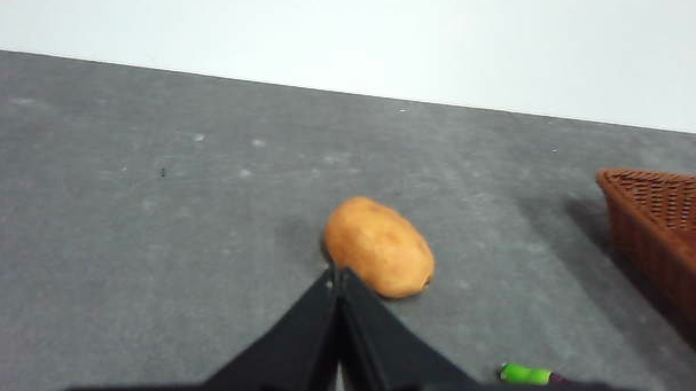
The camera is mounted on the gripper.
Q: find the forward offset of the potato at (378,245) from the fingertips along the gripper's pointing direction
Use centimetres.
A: 22.1 cm
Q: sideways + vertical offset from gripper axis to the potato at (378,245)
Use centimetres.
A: 3.0 cm right; 10.5 cm down
